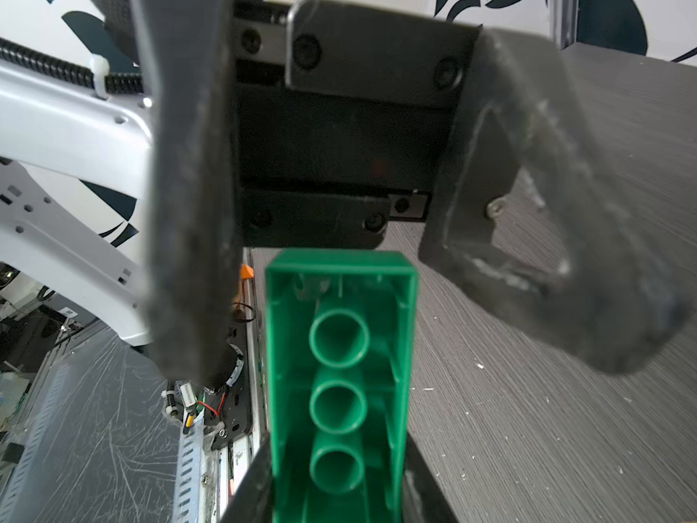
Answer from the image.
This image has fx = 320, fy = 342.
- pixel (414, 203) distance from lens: 0.116m
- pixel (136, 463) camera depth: 0.448m
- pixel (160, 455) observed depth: 0.438m
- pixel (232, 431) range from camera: 0.411m
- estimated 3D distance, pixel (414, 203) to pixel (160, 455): 0.511m
